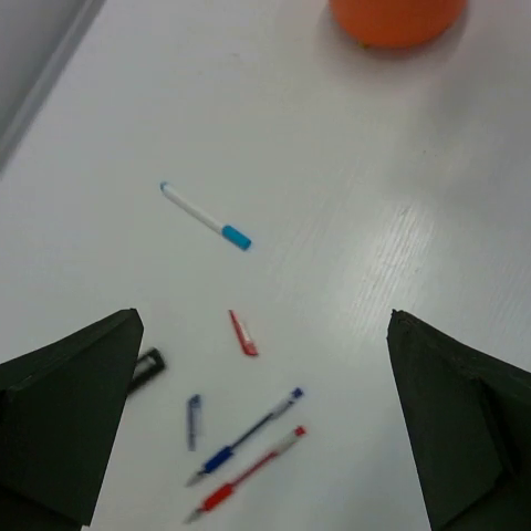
Pushing the orange bowl at [379, 22] leftward: does that bring it nearer the image centre?
yes
Would at least one of these be false in the camera view: 'the blue pen at [225, 454] is right of the gripper', 'the gripper is left of the blue pen at [225, 454]'?
yes
